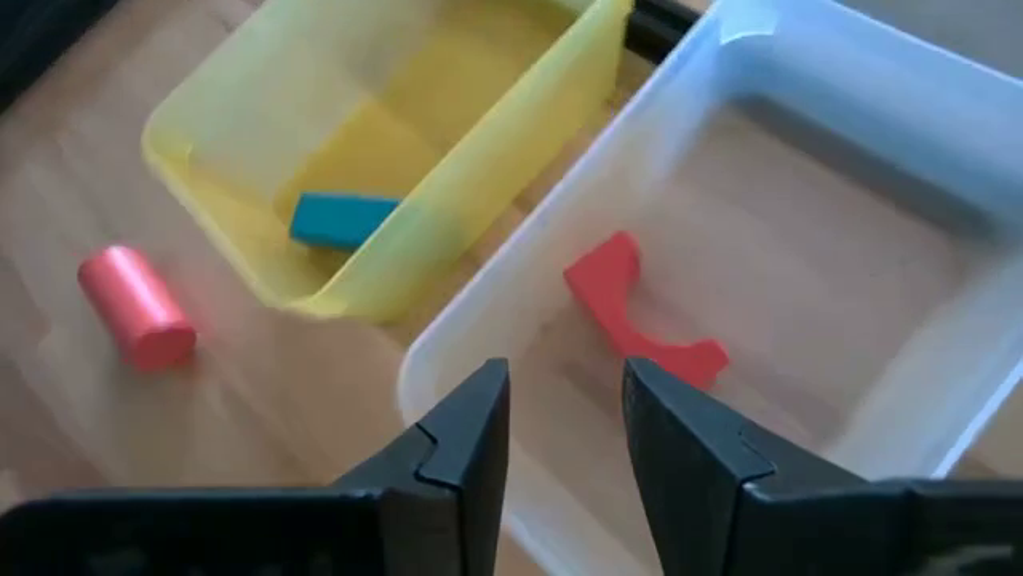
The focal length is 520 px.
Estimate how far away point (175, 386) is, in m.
0.257
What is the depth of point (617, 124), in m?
0.171
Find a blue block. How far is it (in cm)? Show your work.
Location: (339, 216)
Edges: (340, 249), (346, 195)
Size in the image = sqrt((346 - 340)**2 + (249 - 195)**2) = 54 px
Actual size ~ 2.6 cm
Distance = focal length * actual size / size in the image = 520 * 2.6 / 54 = 25.0 cm
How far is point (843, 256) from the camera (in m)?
0.205
